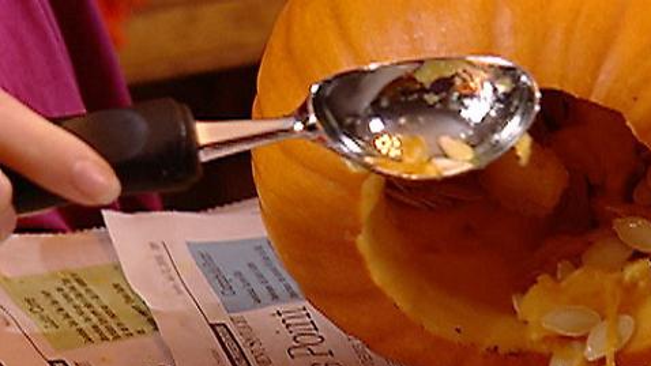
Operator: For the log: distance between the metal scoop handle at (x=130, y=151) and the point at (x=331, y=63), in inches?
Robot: 4.4
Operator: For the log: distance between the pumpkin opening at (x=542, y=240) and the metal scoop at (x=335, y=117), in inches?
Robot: 4.7
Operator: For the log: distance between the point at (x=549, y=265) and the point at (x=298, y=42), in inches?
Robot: 4.6
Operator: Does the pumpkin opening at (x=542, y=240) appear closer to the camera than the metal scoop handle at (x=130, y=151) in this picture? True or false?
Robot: false
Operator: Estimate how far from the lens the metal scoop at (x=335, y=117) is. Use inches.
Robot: 27.2
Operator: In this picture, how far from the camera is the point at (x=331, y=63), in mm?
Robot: 736
